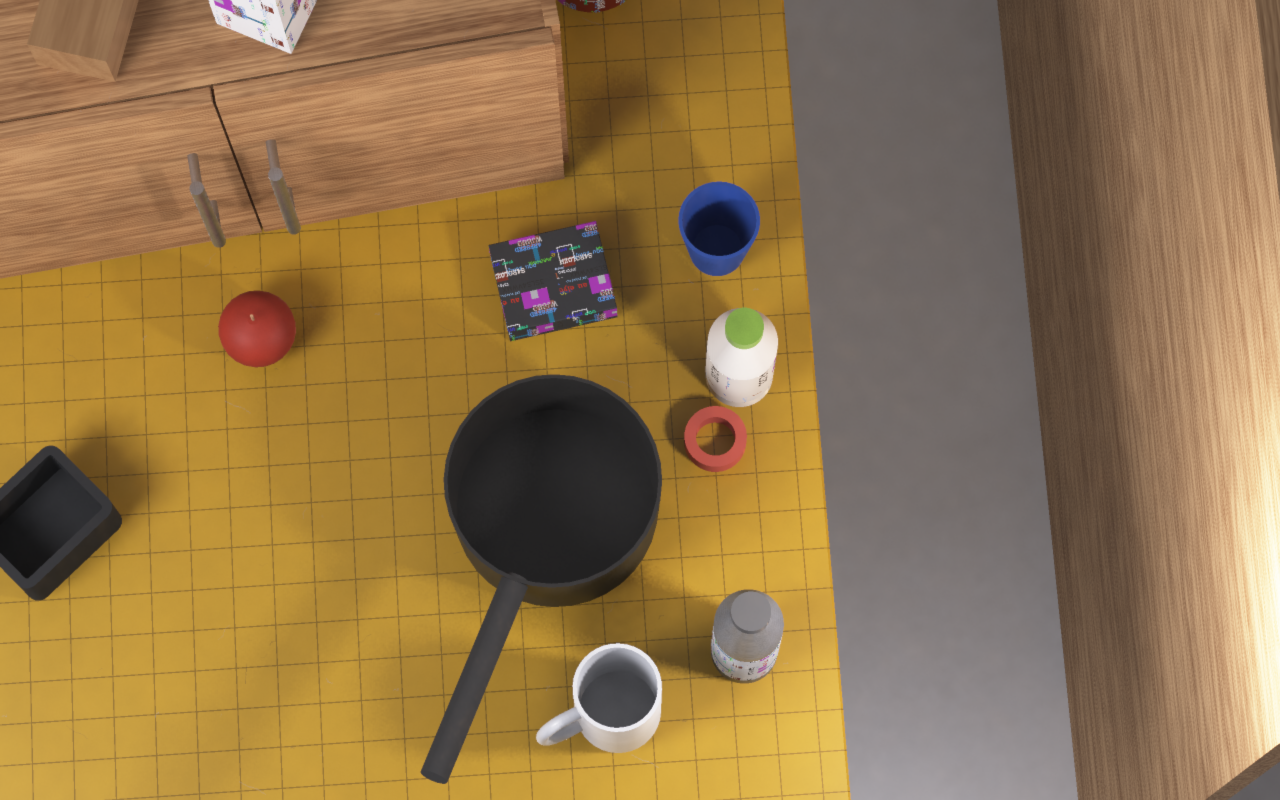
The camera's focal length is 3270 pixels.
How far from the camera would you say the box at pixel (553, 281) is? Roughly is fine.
Somewhere near 2.6 m.
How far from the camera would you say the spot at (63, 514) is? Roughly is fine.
Somewhere near 2.6 m.
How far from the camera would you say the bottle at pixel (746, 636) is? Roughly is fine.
Somewhere near 2.5 m.
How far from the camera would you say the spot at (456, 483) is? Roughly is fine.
Somewhere near 2.6 m.
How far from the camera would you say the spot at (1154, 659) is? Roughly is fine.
Somewhere near 2.8 m.
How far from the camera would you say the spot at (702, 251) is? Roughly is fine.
Somewhere near 2.7 m.
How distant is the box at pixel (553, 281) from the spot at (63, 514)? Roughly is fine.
They're about 0.4 m apart.
